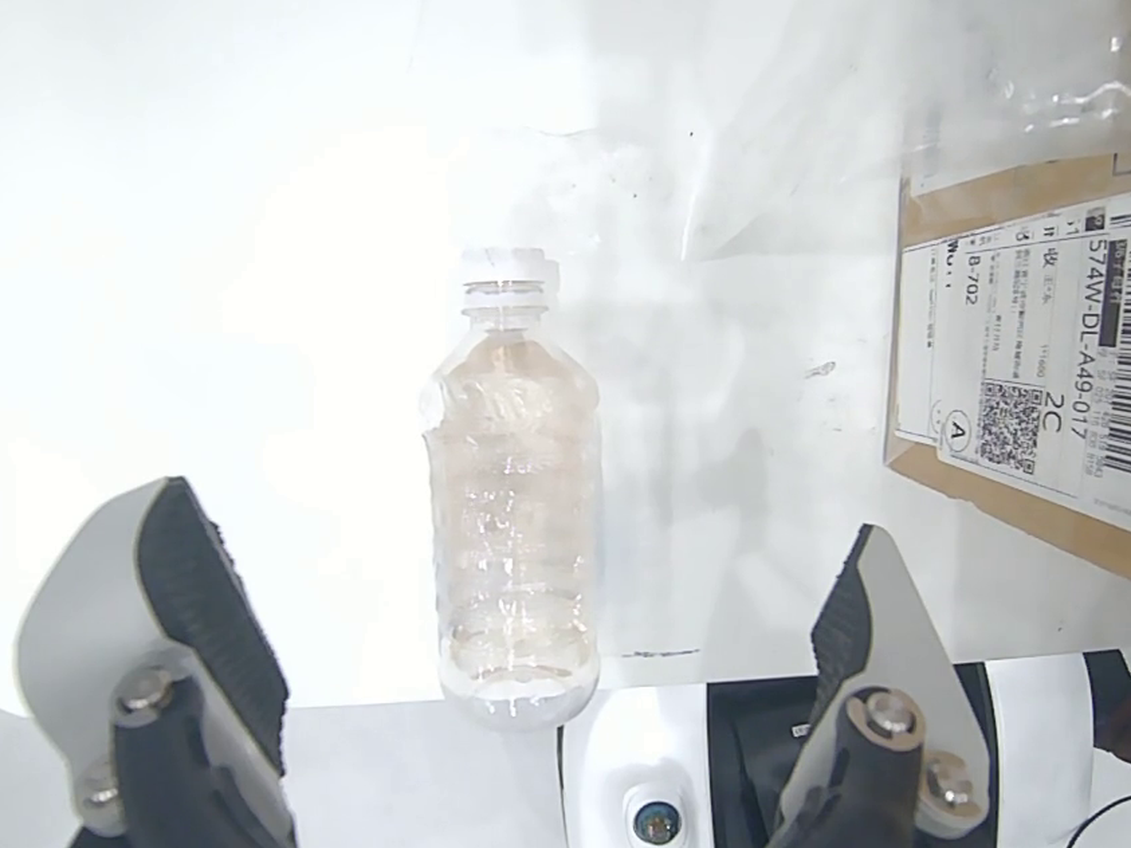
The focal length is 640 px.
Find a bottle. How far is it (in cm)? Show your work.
Pixel: (510, 407)
Endpoints: (511, 248), (513, 727)
Span in pixels = sqrt((513 - 511)**2 + (727 - 248)**2) = 479 px
Actual span ~ 18.3 cm
Distance from the camera = focal length * actual span / span in pixels = 640 * 18.3 / 479 = 24.5 cm
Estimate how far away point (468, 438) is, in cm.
24.0
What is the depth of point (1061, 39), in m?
0.164
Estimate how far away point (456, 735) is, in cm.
104.7
